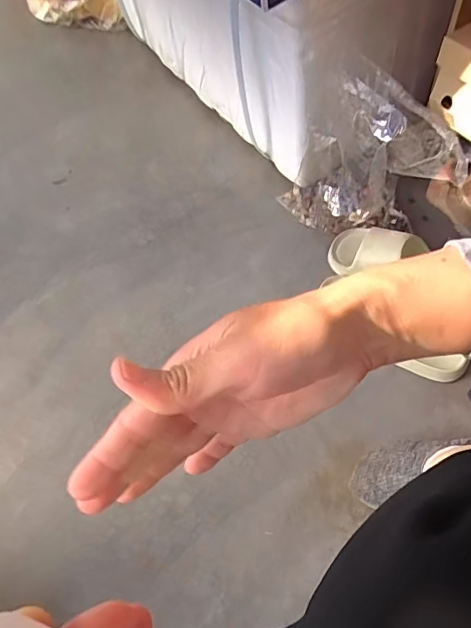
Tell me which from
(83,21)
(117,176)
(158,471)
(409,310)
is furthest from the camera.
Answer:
(83,21)

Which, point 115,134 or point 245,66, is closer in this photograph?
point 245,66

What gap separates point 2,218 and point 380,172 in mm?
617

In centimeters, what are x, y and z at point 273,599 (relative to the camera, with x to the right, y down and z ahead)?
(4.7, 35.9, 58.5)

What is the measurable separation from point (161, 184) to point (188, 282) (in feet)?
0.702

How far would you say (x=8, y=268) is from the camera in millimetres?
872

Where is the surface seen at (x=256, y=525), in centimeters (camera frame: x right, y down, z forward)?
(2.9, 28.7, 64.7)

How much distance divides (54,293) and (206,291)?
0.779 feet

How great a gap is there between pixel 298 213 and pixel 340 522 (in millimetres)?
514

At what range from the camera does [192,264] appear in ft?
2.717

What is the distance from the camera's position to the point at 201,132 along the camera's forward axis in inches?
38.41

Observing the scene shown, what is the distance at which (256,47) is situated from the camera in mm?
703

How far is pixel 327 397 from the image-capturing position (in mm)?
245

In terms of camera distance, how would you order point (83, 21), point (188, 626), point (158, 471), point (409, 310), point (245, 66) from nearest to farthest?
point (409, 310) < point (158, 471) < point (188, 626) < point (245, 66) < point (83, 21)

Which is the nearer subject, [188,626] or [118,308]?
[188,626]

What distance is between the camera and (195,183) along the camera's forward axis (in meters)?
0.925

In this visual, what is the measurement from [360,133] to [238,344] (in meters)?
0.549

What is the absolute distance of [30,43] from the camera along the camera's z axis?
44.10 inches

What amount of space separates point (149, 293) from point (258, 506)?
369 millimetres

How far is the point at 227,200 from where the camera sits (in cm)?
90.0

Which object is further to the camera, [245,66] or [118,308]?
[118,308]

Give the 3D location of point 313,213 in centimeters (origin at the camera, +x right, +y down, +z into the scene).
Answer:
(13.8, -16.8, 86.1)

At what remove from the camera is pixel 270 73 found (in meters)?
0.722
